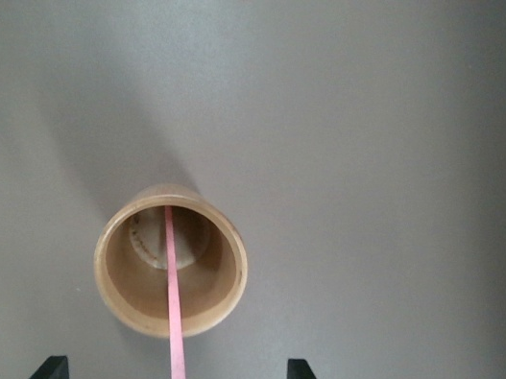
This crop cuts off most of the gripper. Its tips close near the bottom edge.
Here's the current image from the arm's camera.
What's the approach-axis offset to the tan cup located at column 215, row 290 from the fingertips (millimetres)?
roughly 69 mm
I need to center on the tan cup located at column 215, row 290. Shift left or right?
right
